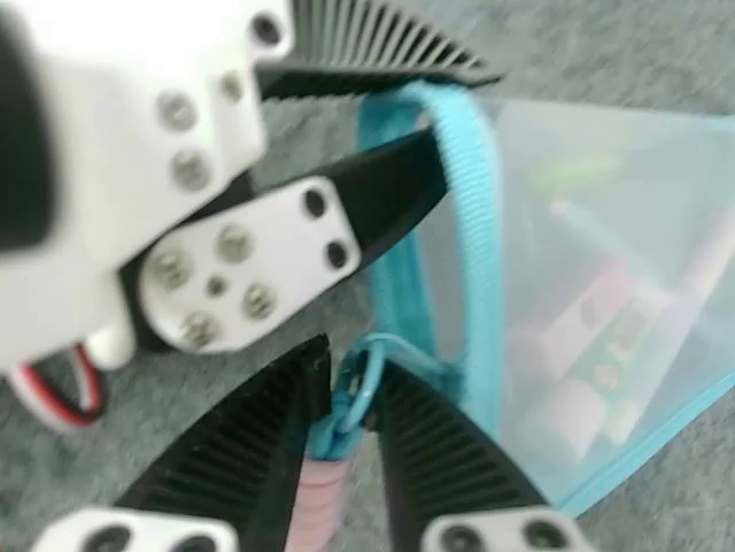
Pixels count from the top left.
Query: Which has more distance from the camera: the pouch at (573, 196) or point (264, 528)?
A) point (264, 528) B) the pouch at (573, 196)
Result: B
Query: Is point (494, 297) at a shallower depth than the stationery at (590, 334)?
A) Yes B) No
Result: A
Query: nearer the camera? point (549, 40) or point (392, 409)
A) point (392, 409) B) point (549, 40)
Result: A
Query: Estimate the camera's range to point (647, 526).
A) 71.9 centimeters B) 121.1 centimeters C) 25.4 centimeters D) 42.7 centimeters
Result: C
Query: Find the depth of point (706, 227).
A) 25.6 centimeters B) 179.9 centimeters C) 93.9 centimeters D) 49.0 centimeters
Result: A
Query: the depth at point (515, 378)?
A) 24.0 centimeters B) 13.3 centimeters
Result: A
